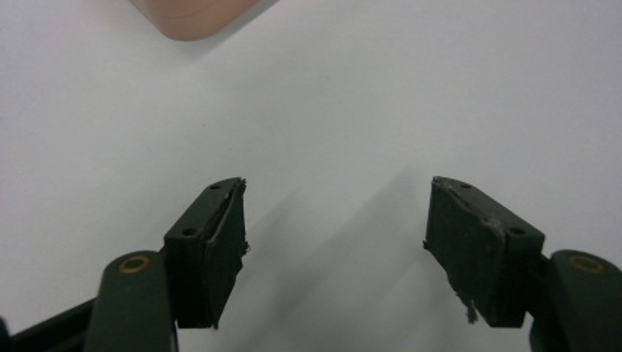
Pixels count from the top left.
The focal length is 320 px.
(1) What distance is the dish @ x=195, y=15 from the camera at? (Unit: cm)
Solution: 13.6 cm
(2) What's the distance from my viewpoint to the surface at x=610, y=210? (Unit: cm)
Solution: 11.3 cm
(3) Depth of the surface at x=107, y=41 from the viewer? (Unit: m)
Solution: 0.153 m
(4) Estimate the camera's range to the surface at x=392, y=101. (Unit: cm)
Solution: 13.4 cm
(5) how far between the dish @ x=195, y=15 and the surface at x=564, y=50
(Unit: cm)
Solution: 16.1 cm
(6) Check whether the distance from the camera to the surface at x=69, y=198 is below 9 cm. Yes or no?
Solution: no
